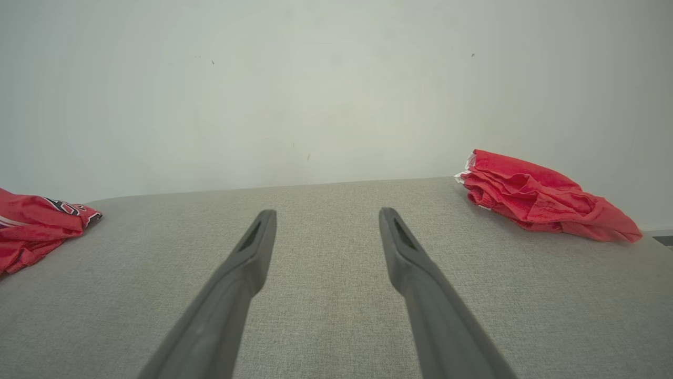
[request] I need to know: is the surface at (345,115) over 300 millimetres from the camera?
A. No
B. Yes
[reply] B
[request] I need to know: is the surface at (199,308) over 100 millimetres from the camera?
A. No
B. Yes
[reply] A
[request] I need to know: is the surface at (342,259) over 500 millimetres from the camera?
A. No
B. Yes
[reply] A
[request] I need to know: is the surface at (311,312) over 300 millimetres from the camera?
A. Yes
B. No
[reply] B
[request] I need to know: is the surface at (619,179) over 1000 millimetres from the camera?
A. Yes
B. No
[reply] B
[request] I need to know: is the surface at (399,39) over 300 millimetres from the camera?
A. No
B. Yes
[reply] B
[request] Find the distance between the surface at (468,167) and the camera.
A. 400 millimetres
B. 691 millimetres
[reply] A
